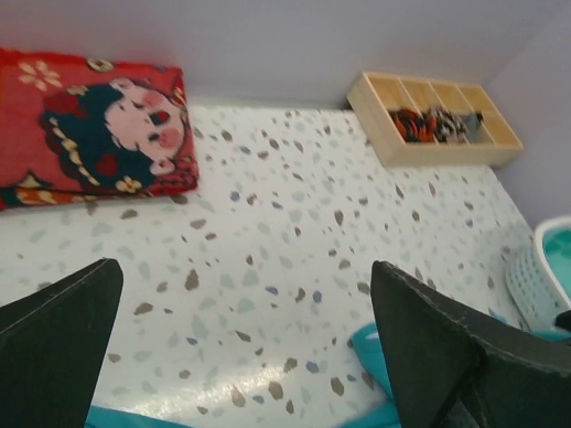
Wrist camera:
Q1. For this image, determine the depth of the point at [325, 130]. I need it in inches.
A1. 26.7 in

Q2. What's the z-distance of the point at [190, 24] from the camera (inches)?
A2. 20.4 in

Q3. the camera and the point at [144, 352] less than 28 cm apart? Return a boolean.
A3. false

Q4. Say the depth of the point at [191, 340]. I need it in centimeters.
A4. 42.0 cm

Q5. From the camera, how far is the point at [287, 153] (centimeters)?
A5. 61.4 cm

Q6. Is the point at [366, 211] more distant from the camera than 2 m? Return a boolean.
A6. false

